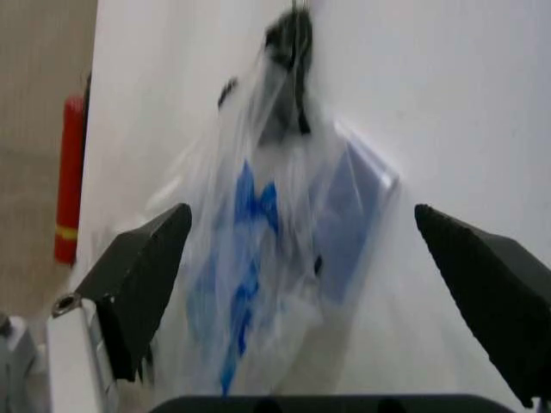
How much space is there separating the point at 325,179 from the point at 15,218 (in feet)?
4.305

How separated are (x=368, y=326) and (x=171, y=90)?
0.438 m

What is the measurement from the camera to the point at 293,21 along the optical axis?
29.5 cm

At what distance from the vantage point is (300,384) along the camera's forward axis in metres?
0.294

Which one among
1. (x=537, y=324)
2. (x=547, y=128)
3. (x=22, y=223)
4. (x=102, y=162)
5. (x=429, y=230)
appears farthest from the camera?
(x=22, y=223)

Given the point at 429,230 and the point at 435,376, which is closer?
the point at 429,230

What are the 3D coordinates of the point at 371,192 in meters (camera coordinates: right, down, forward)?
(0.086, -0.010, 0.242)

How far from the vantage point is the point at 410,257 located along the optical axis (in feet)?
0.753

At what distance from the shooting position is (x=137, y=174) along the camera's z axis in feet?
1.941

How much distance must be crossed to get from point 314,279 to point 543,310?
222 millimetres

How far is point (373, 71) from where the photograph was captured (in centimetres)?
25.4

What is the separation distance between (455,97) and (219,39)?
320 mm

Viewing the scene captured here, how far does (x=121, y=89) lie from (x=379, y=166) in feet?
2.136

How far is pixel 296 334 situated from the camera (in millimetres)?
300

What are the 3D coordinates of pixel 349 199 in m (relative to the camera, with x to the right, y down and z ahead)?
(0.071, -0.006, 0.258)

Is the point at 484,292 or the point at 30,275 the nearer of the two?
the point at 484,292

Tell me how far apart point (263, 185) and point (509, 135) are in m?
0.229

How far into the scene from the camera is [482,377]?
0.641ft

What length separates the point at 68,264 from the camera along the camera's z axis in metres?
0.962

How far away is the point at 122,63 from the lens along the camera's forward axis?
0.668m

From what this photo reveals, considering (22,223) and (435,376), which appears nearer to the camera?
(435,376)

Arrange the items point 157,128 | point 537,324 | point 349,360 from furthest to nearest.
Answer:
point 157,128, point 349,360, point 537,324

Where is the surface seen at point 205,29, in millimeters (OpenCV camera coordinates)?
(-106, -210, 438)
